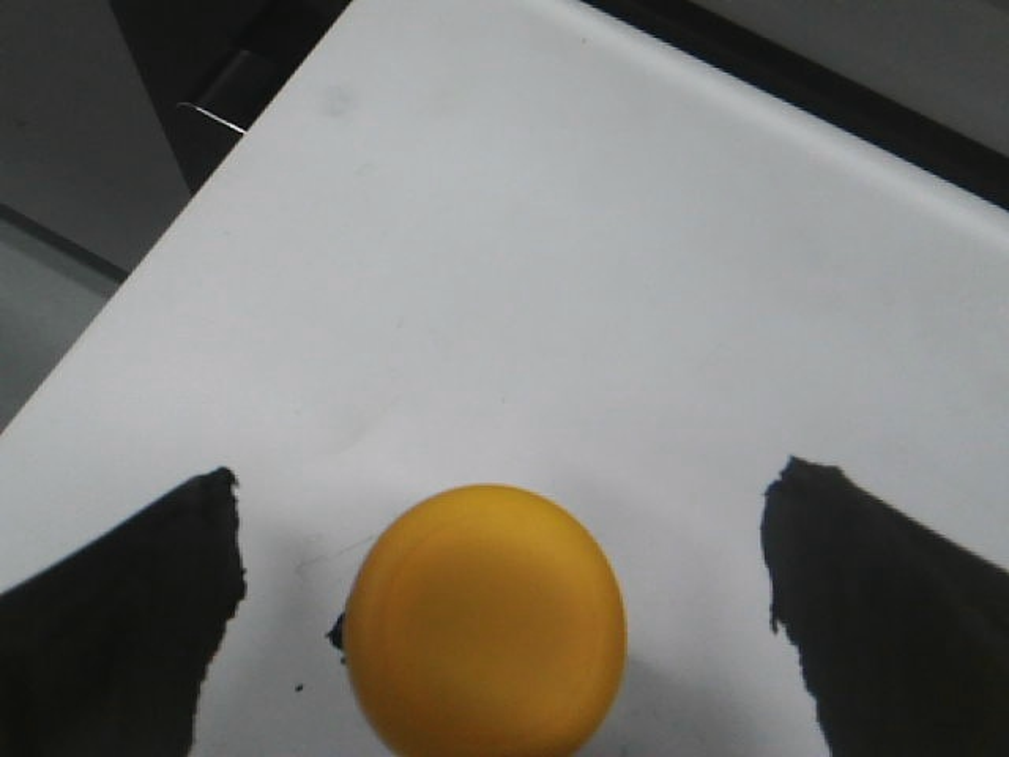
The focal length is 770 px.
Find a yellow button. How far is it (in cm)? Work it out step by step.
Location: (484, 630)
Endpoints: (344, 621), (623, 621)
Apparent size = 623 - 344 = 279 px
Physical size: about 3.8 cm
Depth = focal length * physical size / apparent size = 770 * 3.8 / 279 = 10.5 cm
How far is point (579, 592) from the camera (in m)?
0.107
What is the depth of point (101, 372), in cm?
18.4
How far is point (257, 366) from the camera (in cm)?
18.9
